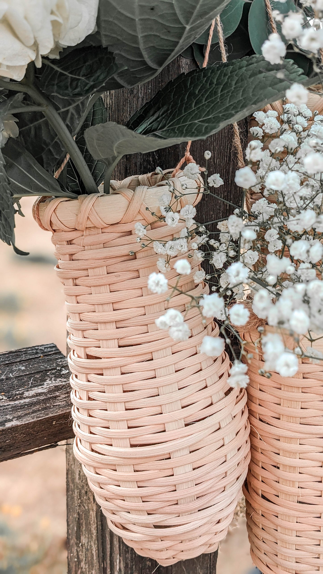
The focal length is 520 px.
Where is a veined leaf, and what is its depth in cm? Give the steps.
Position in the image: (195, 107)
Opposite edges: (90, 150), (295, 66)
Span in pixels = sqrt((295 - 90)**2 + (150 - 66)**2) = 222 px
Physical span ~ 12.9 cm
Distance from the camera = focal length * physical span / span in pixels = 520 * 12.9 / 222 = 30.2 cm
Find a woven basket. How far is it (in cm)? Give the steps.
Position in the image: (146, 379)
Opposite edges: (100, 195), (189, 557)
Span in pixels = sqrt((189 - 100)**2 + (557 - 195)**2) = 373 px
Physical span ~ 24.5 cm
Distance from the camera = focal length * physical span / span in pixels = 520 * 24.5 / 373 = 34.2 cm
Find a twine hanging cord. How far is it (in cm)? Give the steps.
Position in the image: (235, 125)
Opposite edges: (218, 17), (248, 210)
Span in pixels = sqrt((248 - 218)**2 + (210 - 17)**2) = 195 px
Physical span ~ 13.9 cm
Distance from the camera = focal length * physical span / span in pixels = 520 * 13.9 / 195 = 37.1 cm
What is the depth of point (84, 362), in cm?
34.9
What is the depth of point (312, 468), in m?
0.372
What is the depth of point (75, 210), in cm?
32.7
